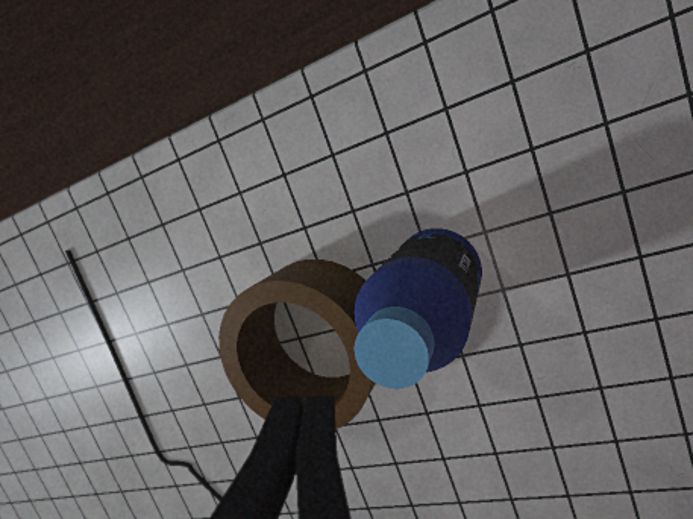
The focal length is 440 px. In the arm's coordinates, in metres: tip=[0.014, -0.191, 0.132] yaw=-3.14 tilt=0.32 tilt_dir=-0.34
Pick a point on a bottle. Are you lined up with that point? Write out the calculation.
Bottle: pixel (417, 308)
Where the gripper would land: (364, 333)
Error right in the image ≈ 0.018 m
Error up in the image ≈ 0.006 m
Image right, in the arm's axes = (cos(yaw), sin(yaw)) = (cos(-3.14), sin(-3.14)) = (-1.000, -0.002)
Image up, in the arm's axes = (-sin(yaw), cos(yaw)) = (0.002, -1.000)
Move = error right × image right + error up × image up = 0.018 × (-1.000, -0.002) + 0.006 × (0.002, -1.000) = (-0.018, -0.006) m
New position = tip + move = (0.014, -0.191) + (-0.018, -0.006) = (-0.004, -0.197) m
Distance to move = √((-0.018)² + (-0.006)²) = 0.019 m
Lined up (within 0.02 m)? 0.019 < 0.02, so yes
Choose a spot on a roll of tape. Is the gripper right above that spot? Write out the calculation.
Roll of tape: pixel (263, 348)
Where the gripper would land: (364, 333)
Error right in the image ≈ -0.105 m
Error up in the image ≈ -0.068 m
Image right, in the arm's axes = (cos(yaw), sin(yaw)) = (cos(-3.14), sin(-3.14)) = (-1.000, -0.002)
Image up, in the arm's axes = (-sin(yaw), cos(yaw)) = (0.002, -1.000)
Move = error right × image right + error up × image up = -0.105 × (-1.000, -0.002) + (-0.068) × (0.002, -1.000) = (0.105, 0.068) m
New position = tip + move = (0.014, -0.191) + (0.105, 0.068) = (0.119, -0.123) m
Distance to move = √(0.105² + 0.068²) = 0.125 m
Lined up (within 0.02 m)? 0.125 ≥ 0.02, so no
